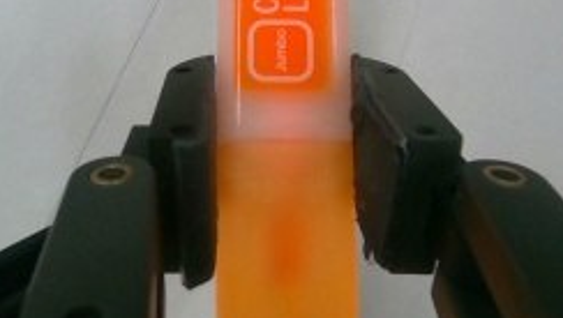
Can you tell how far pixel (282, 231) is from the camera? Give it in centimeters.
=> About 8.6 cm.
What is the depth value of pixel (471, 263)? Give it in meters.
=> Pixel (471, 263) sits about 0.074 m away.
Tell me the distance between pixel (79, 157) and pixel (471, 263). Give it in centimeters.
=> They're about 13.4 cm apart.
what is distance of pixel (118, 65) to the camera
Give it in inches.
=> I'd estimate 6.9 in.
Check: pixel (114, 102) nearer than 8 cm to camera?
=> No.
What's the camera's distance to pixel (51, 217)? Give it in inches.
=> I'd estimate 6.3 in.
